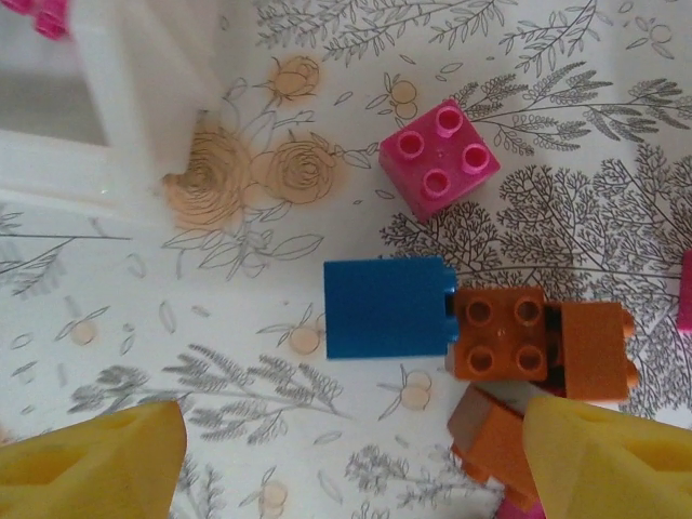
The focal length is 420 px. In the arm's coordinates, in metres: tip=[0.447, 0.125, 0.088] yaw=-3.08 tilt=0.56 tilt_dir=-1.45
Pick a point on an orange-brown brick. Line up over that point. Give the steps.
Orange-brown brick: at (498, 332)
Spot straight below the gripper: (359, 373)
Error right in the image ≈ 0.047 m
Error up in the image ≈ 0.016 m
Image right, in the arm's axes = (cos(yaw), sin(yaw)) = (cos(-3.08), sin(-3.08)) = (-0.998, -0.062)
Image up, in the arm's axes = (-sin(yaw), cos(yaw)) = (0.062, -0.998)
Move = error right · image right + error up · image up = 0.047 · (-0.998, -0.062) + 0.016 · (0.062, -0.998) = (-0.046, -0.019) m
New position = tip + move = (0.447, 0.125) + (-0.046, -0.019) = (0.401, 0.106) m
Distance to move = √((-0.046)² + (-0.019)²) = 0.050 m
Lined up before moving (within 0.02 m)? 0.050 ≥ 0.02, so no
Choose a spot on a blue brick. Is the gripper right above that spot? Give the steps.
Blue brick: at (387, 307)
Spot straight below the gripper: (359, 373)
Error right in the image ≈ 0.010 m
Error up in the image ≈ 0.025 m
Image right, in the arm's axes = (cos(yaw), sin(yaw)) = (cos(-3.08), sin(-3.08)) = (-0.998, -0.062)
Image up, in the arm's axes = (-sin(yaw), cos(yaw)) = (0.062, -0.998)
Move = error right · image right + error up · image up = 0.010 · (-0.998, -0.062) + 0.025 · (0.062, -0.998) = (-0.008, -0.026) m
New position = tip + move = (0.447, 0.125) + (-0.008, -0.026) = (0.439, 0.099) m
Distance to move = √((-0.008)² + (-0.026)²) = 0.027 m
Lined up (within 0.02 m)? 0.027 ≥ 0.02, so no
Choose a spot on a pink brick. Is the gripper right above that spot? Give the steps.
Pink brick: at (438, 159)
Spot straight below the gripper: (359, 373)
Error right in the image ≈ 0.030 m
Error up in the image ≈ 0.077 m
Image right, in the arm's axes = (cos(yaw), sin(yaw)) = (cos(-3.08), sin(-3.08)) = (-0.998, -0.062)
Image up, in the arm's axes = (-sin(yaw), cos(yaw)) = (0.062, -0.998)
Move = error right · image right + error up · image up = 0.030 · (-0.998, -0.062) + 0.077 · (0.062, -0.998) = (-0.025, -0.079) m
New position = tip + move = (0.447, 0.125) + (-0.025, -0.079) = (0.422, 0.046) m
Distance to move = √((-0.025)² + (-0.079)²) = 0.083 m
Lined up (within 0.02 m)? 0.083 ≥ 0.02, so no
